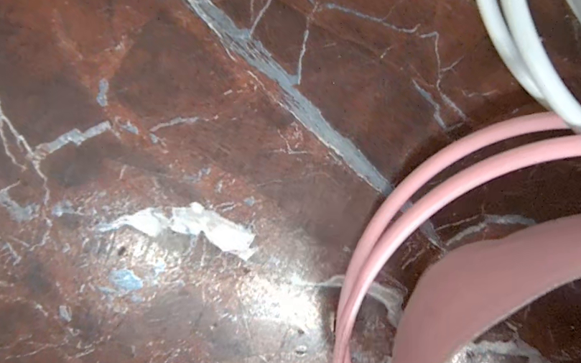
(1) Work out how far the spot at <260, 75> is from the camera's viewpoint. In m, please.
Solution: 0.168 m
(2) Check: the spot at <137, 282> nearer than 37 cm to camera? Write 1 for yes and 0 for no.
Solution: 1
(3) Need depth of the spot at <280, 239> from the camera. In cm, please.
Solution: 18.6 cm
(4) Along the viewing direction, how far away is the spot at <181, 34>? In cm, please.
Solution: 16.4 cm
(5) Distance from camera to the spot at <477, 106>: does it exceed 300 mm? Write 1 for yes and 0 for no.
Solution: 0
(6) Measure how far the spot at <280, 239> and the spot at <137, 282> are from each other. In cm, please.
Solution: 5.5 cm
